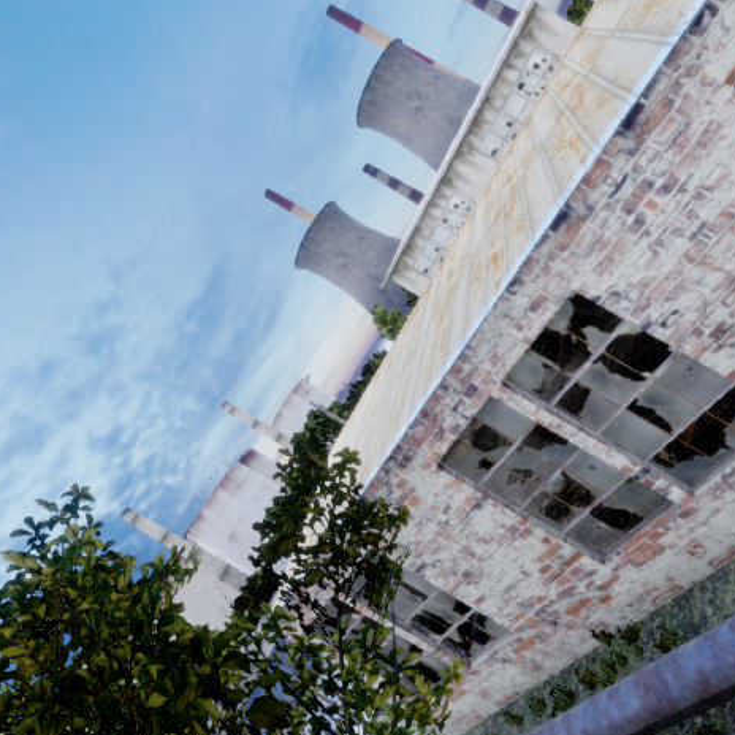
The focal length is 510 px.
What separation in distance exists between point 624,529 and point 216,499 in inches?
2983

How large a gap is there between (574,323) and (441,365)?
1034cm

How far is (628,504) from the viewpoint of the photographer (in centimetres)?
1035

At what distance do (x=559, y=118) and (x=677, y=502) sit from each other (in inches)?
235

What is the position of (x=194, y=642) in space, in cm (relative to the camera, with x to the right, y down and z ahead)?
(-114, 181, 366)

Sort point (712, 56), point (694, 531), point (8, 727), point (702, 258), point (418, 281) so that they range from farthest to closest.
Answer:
point (418, 281), point (694, 531), point (8, 727), point (702, 258), point (712, 56)

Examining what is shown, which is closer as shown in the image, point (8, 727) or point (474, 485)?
point (8, 727)

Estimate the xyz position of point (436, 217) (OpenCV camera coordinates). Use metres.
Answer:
(4.10, -8.81, 28.54)

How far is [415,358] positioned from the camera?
9.88 metres

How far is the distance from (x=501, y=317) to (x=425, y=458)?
286cm

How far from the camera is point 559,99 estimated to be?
26.3ft

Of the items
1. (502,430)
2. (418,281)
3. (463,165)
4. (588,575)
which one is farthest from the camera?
(418,281)

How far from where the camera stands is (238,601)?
145ft

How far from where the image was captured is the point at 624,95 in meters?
4.99

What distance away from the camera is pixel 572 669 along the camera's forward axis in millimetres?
9765

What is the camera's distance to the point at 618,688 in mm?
6638

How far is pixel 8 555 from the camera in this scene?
498cm

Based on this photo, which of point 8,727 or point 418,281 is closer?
point 8,727

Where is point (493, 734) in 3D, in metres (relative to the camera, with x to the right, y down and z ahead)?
(2.57, 7.23, 10.86)

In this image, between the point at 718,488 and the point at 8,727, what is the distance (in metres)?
9.05

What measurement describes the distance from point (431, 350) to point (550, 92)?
5.54 meters

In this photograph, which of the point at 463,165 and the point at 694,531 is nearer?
the point at 694,531

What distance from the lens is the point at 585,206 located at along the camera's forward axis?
18.2ft
